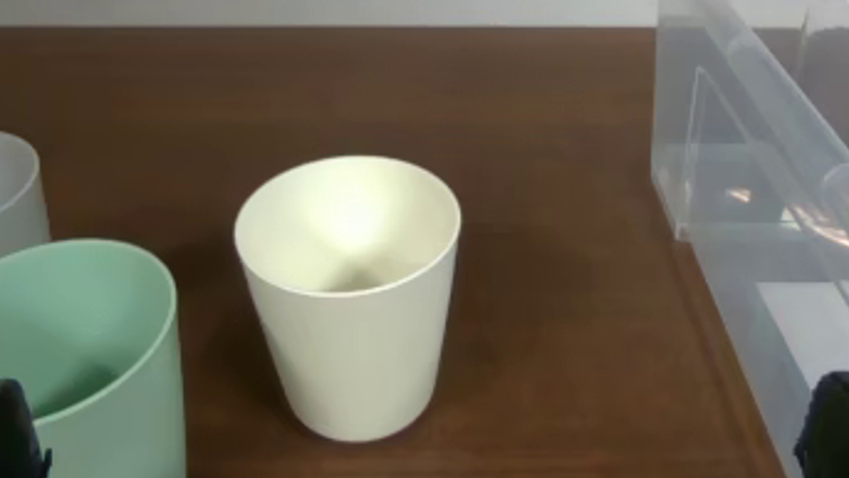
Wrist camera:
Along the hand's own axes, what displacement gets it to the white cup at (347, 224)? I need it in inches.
1.2 inches left, 3.8 inches down, 7.7 inches forward.

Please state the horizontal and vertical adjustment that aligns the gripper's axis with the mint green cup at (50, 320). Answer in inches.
5.0 inches left, 4.0 inches down.

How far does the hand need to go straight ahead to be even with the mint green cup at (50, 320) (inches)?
5.6 inches.

